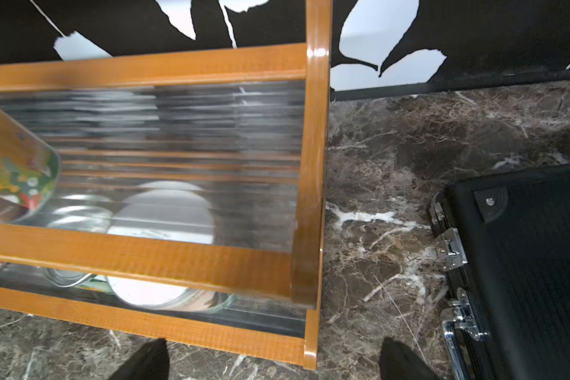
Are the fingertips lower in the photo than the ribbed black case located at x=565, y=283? Yes.
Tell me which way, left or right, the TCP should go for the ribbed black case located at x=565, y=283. The ribbed black case located at x=565, y=283? right.
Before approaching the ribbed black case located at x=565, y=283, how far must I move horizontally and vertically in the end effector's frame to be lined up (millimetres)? Shift 201 millimetres right and 44 millimetres down.
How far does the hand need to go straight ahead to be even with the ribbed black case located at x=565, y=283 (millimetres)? Roughly 79 millimetres ahead of the tips.
